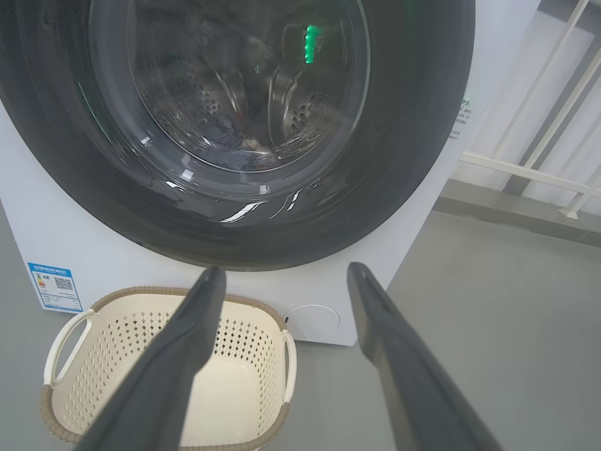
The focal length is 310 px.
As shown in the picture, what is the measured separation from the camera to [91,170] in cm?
33.3

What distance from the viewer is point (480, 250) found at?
42.52 inches

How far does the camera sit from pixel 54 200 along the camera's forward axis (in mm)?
376

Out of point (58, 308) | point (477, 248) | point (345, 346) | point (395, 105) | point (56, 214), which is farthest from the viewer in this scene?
point (477, 248)

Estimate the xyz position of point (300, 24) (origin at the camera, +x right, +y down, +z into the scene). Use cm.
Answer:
(0.1, -20.4, 30.3)

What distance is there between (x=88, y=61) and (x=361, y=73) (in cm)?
28.1

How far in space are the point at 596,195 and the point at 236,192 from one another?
1.685m

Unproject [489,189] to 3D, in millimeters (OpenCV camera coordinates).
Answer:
(909, -172, 1462)

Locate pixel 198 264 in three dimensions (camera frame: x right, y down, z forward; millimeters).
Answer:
(-135, 53, 406)

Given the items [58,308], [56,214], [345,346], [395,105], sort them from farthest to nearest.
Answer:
[345,346] → [58,308] → [56,214] → [395,105]

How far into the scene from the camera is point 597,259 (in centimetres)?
123.3

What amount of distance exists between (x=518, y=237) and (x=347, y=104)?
1264 millimetres

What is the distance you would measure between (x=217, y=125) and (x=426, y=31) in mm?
247

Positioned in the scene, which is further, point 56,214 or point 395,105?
point 56,214

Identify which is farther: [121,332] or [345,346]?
[345,346]

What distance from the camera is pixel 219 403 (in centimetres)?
47.1

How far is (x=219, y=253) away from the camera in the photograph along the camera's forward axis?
394 millimetres

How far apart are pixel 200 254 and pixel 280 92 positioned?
0.737ft

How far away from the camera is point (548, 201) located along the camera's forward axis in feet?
4.694

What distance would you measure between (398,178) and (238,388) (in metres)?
0.412

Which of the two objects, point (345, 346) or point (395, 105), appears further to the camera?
point (345, 346)

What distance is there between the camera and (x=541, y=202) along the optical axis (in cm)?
144.6

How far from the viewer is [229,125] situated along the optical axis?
0.376m
